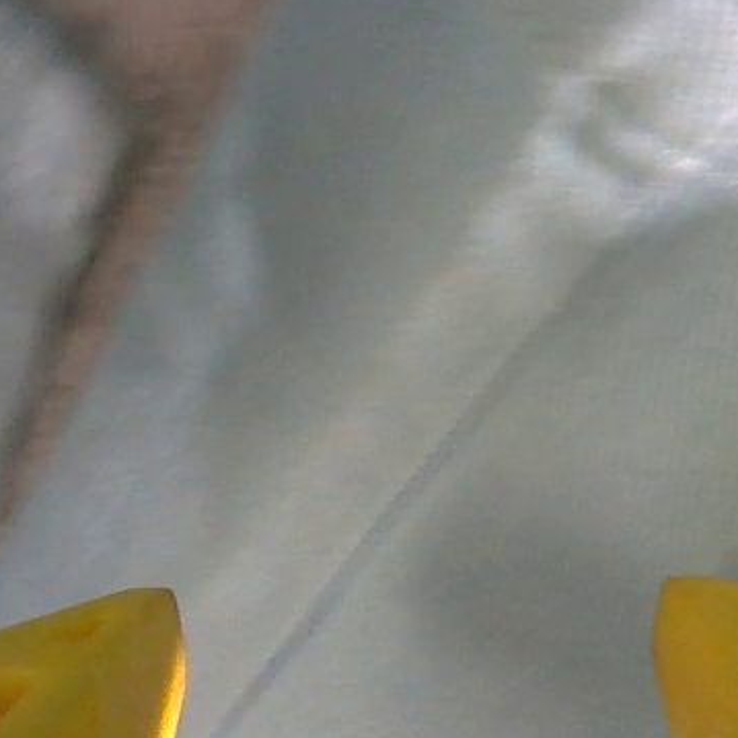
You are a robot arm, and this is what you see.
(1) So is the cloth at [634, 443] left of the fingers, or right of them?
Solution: right
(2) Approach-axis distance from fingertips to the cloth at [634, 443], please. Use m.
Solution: 0.017
